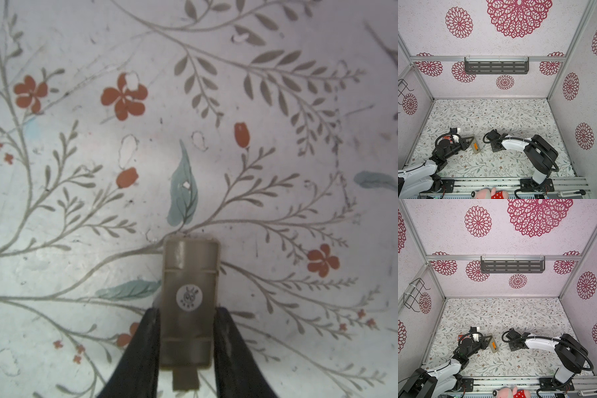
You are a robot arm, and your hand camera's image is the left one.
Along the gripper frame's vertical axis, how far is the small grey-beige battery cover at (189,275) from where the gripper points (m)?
up: 0.016 m
